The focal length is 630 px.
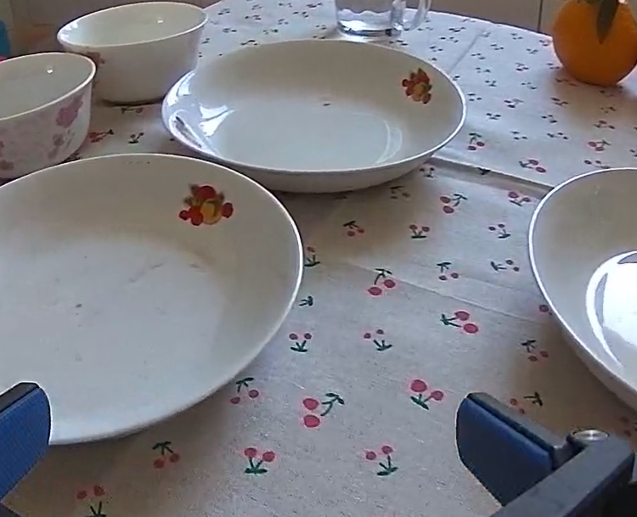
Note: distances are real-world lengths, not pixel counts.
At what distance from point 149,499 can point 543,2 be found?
1.206 m

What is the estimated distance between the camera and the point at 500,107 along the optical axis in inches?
17.20

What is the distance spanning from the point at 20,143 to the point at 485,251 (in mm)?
261

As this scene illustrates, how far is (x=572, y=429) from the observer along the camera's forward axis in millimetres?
222

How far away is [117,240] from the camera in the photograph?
11.83 inches

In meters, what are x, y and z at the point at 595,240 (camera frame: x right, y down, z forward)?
(0.139, -0.008, 0.295)

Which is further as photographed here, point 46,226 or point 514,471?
point 46,226

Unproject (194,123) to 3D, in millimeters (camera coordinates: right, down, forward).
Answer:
(-75, -83, 379)

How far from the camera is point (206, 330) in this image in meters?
0.256

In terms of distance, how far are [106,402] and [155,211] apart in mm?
114

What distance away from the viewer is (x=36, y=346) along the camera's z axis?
24.6 centimetres

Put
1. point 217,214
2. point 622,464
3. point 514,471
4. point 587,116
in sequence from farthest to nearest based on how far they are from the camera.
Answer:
point 587,116 > point 217,214 > point 514,471 > point 622,464

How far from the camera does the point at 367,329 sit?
0.870 ft

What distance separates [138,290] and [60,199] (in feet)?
0.246

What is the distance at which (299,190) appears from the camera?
0.325 metres

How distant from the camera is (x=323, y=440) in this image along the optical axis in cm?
22.2

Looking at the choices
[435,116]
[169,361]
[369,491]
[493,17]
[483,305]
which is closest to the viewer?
[369,491]

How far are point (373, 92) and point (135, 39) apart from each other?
19.5 cm

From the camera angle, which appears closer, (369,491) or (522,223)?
(369,491)

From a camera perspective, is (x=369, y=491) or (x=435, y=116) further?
(x=435, y=116)

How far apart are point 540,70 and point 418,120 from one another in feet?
0.566

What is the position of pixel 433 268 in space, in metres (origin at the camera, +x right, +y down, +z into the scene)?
(0.055, 0.005, 0.298)

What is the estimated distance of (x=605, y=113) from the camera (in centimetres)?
43.9
